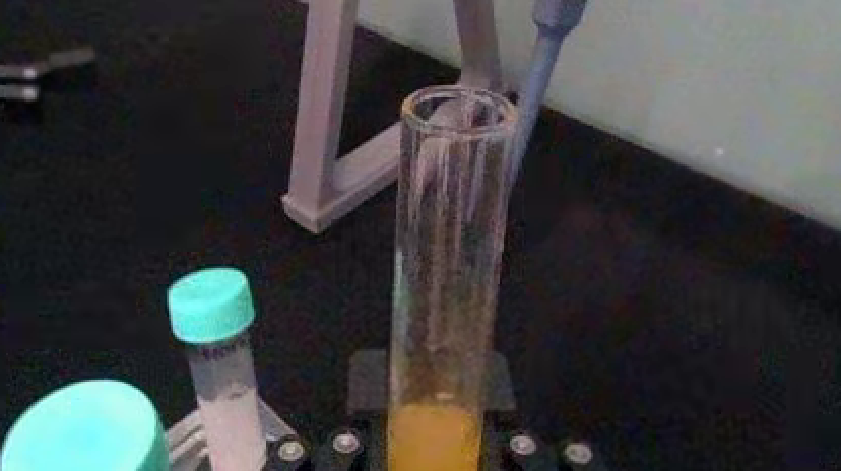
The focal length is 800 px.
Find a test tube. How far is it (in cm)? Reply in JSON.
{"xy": [470, 143], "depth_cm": 10.9}
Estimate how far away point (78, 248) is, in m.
0.40
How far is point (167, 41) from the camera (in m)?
0.58
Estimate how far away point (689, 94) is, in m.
0.43
